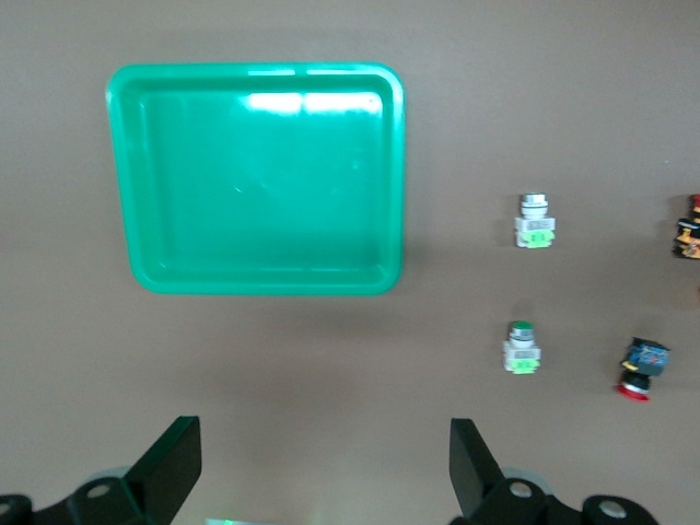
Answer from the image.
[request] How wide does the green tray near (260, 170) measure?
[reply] Just about 12.9 inches.
